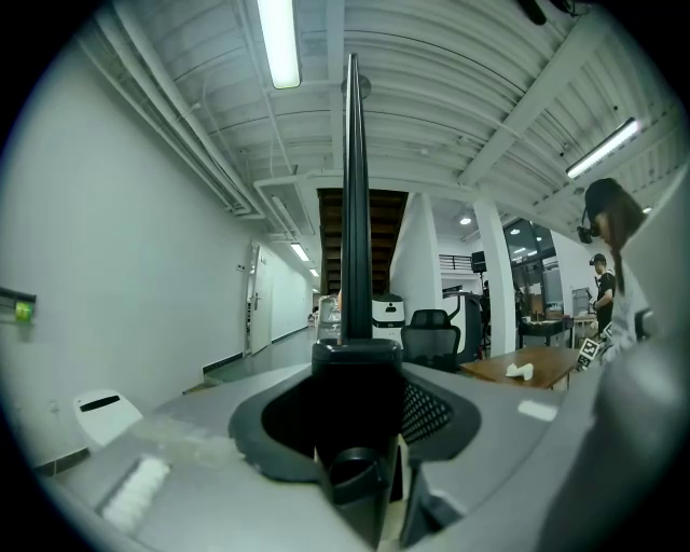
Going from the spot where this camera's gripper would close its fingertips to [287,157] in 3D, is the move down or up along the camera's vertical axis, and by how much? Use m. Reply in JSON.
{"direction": "up", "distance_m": 1.270}

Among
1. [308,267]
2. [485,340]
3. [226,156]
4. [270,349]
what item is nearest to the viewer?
[226,156]

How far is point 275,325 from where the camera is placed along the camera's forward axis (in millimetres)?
3485

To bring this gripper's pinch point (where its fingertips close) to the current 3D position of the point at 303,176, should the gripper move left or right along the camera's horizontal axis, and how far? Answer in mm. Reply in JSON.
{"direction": "left", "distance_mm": 495}

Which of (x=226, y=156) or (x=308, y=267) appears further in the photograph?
(x=308, y=267)

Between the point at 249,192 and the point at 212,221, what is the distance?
630mm

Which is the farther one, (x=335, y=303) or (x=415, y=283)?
(x=335, y=303)

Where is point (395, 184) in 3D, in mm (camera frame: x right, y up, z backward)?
(559, 1092, -1713)

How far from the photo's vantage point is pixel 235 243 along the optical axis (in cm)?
225.6

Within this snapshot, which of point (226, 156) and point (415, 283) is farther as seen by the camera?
point (415, 283)

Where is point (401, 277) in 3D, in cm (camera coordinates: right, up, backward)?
(87.5, 0.5, -254.5)

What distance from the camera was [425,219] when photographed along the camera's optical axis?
5.868ft

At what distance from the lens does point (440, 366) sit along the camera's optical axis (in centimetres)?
113.9

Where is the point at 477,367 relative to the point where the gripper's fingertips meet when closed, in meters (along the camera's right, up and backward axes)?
(0.867, -0.549, -0.732)

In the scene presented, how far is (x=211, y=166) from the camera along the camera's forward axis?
1187mm

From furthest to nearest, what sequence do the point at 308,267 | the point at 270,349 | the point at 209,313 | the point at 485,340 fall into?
the point at 308,267 > the point at 270,349 > the point at 485,340 > the point at 209,313

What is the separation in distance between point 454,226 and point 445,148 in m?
2.057

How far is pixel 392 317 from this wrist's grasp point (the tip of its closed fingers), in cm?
219.0

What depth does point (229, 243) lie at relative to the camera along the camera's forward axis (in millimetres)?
2094

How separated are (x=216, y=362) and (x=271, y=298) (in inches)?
73.61

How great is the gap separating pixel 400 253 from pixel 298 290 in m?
2.585

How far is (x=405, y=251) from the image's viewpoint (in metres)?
2.361

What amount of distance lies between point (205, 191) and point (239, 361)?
2444 millimetres

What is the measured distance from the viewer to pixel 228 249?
208.4 cm

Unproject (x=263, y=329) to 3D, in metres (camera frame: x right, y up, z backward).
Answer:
(-1.706, -1.051, -3.024)

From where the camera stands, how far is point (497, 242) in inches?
59.73

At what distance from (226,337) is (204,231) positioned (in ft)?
4.978
